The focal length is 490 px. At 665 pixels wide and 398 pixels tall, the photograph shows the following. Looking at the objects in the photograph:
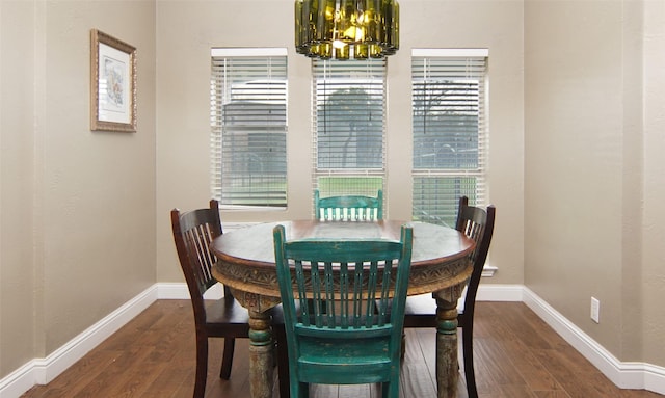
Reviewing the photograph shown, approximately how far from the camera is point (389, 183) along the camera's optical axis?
4.09m

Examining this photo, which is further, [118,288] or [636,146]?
[118,288]

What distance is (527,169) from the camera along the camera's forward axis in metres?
3.97

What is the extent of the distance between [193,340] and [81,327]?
67 cm

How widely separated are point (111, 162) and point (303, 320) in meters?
2.32

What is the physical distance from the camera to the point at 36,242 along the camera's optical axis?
260 cm

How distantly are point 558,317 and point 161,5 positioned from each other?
3902 millimetres

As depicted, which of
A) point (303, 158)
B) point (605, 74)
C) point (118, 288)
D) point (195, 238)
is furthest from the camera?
point (303, 158)

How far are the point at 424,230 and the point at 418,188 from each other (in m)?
1.64

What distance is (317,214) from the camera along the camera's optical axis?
3.33 meters

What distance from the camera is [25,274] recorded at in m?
2.52

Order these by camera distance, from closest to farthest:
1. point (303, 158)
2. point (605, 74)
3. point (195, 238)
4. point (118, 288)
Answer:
point (195, 238), point (605, 74), point (118, 288), point (303, 158)

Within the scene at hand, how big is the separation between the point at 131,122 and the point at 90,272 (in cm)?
114

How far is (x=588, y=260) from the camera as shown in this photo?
291cm

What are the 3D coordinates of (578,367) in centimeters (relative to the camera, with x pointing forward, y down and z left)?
(276, 95, -139)

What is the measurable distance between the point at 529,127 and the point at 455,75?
75 centimetres

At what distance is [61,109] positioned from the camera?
2762mm

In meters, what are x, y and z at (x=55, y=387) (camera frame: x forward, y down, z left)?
(2.52, 0.97, 1.43)

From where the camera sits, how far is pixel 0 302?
2320 millimetres

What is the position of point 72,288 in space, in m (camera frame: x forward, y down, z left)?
(2.88, 0.53, 1.54)

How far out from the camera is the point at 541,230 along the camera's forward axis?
3674mm

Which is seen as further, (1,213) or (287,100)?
(287,100)

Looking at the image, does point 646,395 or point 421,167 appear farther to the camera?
point 421,167
